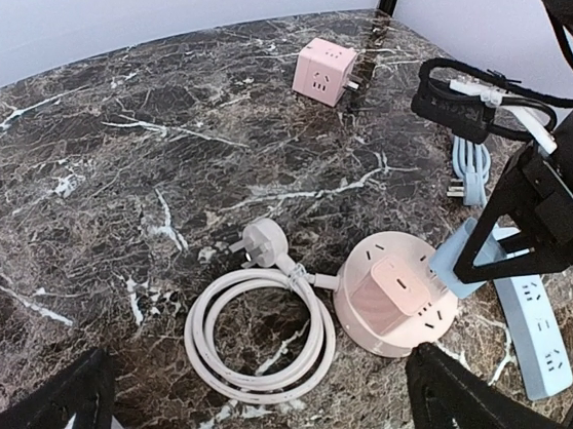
Which of the pink socket cube near [326, 64] or the round pink socket hub could the wrist camera touch with a longer straight move?
The pink socket cube
Is it false that the round pink socket hub sits right of the photo's centre?
No
Scrolling through this picture from its lower end, which of the pink socket cube near [326, 64] or the round pink socket hub do you come across first?
The round pink socket hub
Making a collage where they overlap and the real depth order is kept, which of the pink socket cube near [326, 64] or the round pink socket hub goes behind?
The pink socket cube
